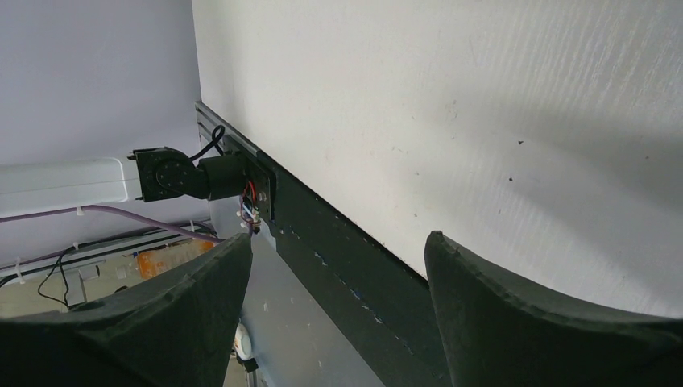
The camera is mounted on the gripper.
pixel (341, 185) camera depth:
31.2 cm
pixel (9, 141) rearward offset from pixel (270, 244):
9.2 cm
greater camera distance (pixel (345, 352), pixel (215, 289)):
pixel (345, 352)
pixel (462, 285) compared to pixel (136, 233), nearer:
pixel (462, 285)
